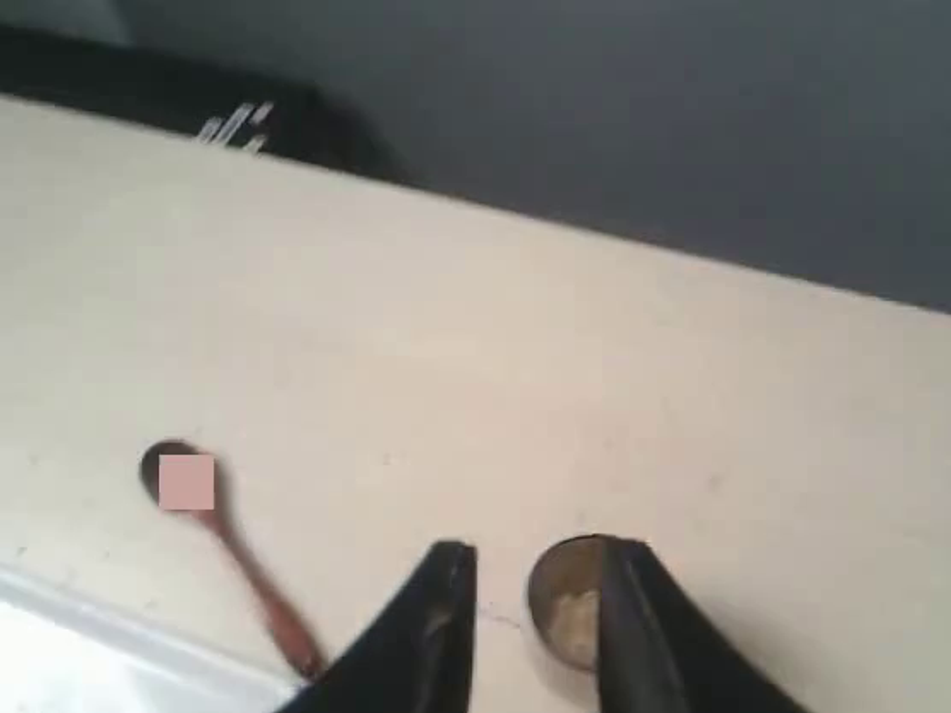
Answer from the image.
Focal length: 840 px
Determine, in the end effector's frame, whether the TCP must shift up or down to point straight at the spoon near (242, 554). down
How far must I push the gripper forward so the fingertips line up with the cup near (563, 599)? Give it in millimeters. 256 mm
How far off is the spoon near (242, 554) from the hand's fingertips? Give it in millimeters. 422 mm
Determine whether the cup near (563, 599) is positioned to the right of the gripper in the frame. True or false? true
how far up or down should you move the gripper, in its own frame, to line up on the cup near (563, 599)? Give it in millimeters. down 181 mm
